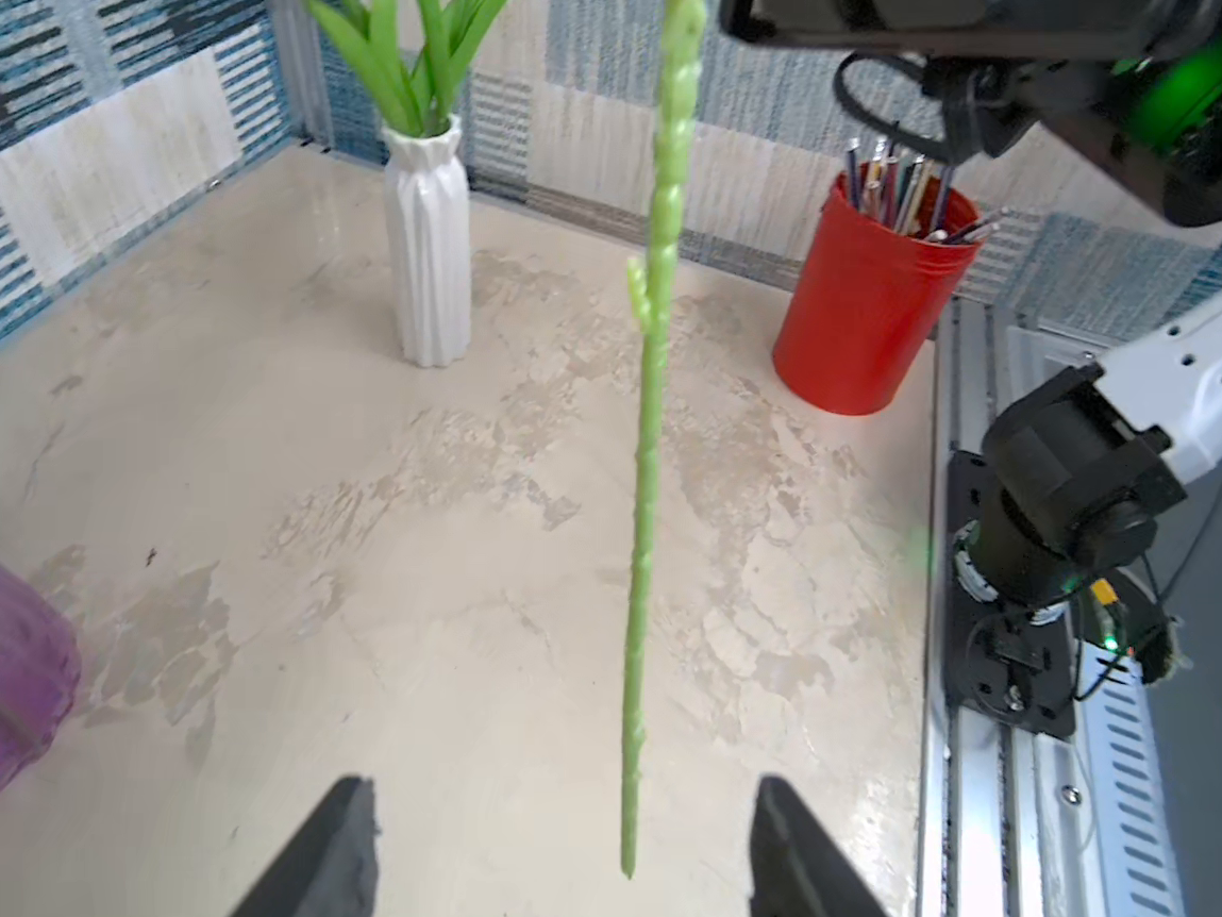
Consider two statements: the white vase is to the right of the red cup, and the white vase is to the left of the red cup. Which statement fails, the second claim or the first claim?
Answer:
the first claim
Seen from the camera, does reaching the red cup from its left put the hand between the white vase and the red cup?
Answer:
yes
